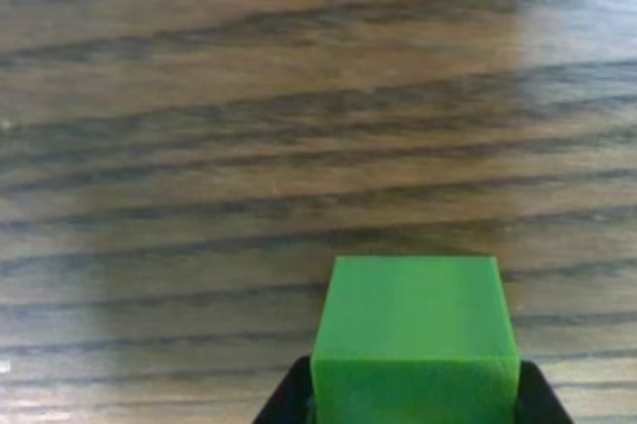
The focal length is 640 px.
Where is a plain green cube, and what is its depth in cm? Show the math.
Location: (417, 351)
Edges: (314, 378), (515, 381)
Size in the image = √((515 - 314)² + (381 - 378)²) = 201 px
Real size ≈ 2.6 cm
Distance = focal length · real size / size in the image = 640 · 2.6 / 201 = 8.3 cm
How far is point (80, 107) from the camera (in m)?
0.093
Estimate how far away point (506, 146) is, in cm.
9.5
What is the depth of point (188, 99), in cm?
9.2
